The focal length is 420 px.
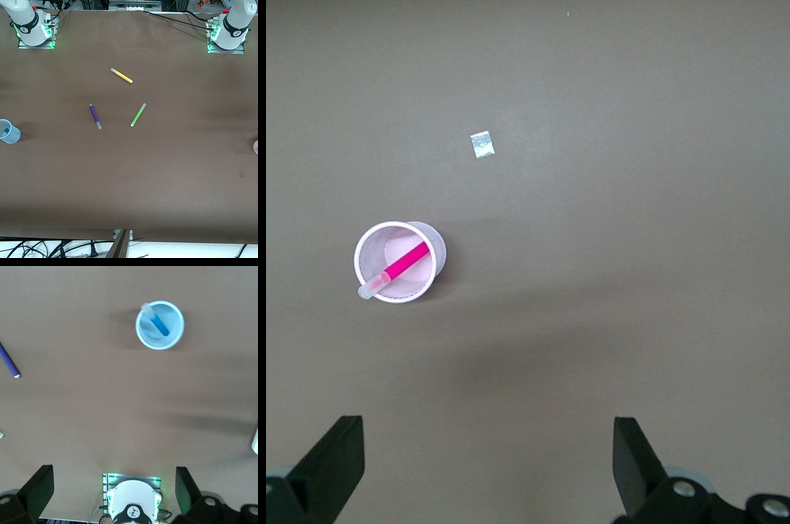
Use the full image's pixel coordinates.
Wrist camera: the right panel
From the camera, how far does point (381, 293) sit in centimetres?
47.4

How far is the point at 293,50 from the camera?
1.681ft

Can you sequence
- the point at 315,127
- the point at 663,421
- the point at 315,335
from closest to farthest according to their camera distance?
the point at 315,127
the point at 315,335
the point at 663,421

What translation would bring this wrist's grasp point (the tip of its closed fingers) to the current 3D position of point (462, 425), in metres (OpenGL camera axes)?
(-0.078, -0.165, -0.424)

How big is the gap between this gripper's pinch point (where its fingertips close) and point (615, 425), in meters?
0.05

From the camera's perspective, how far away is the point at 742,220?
0.57 meters

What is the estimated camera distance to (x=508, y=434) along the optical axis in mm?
592

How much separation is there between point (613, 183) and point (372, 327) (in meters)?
0.37

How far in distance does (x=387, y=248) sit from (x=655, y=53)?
1.381 ft

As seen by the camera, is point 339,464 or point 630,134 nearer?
point 339,464

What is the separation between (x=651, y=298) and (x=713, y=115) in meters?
0.25

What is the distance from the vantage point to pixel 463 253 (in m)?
0.56

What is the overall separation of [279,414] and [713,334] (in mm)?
613

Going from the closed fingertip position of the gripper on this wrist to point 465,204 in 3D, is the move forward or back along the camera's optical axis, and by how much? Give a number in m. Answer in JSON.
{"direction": "forward", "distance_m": 0.384}

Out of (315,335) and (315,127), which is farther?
(315,335)

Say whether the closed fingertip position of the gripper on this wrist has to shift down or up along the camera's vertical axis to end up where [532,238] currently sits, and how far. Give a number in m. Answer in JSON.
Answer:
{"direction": "up", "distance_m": 0.095}

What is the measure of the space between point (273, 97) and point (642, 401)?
0.63 metres

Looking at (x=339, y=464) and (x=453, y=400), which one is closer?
(x=339, y=464)

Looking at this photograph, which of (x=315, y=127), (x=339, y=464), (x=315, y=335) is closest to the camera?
(x=339, y=464)

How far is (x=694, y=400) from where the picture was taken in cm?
59.9

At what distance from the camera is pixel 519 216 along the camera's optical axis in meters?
0.55

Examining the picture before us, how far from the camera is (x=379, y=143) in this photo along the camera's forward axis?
53.2 cm

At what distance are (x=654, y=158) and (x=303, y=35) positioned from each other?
46.3cm

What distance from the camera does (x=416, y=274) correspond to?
1.799ft

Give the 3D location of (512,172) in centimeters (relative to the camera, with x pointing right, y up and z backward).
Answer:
(-1.9, 11.4, -54.5)

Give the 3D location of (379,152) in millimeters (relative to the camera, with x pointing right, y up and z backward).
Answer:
(-190, 139, -533)

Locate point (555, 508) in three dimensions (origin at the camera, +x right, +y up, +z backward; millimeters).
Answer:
(39, -359, -611)
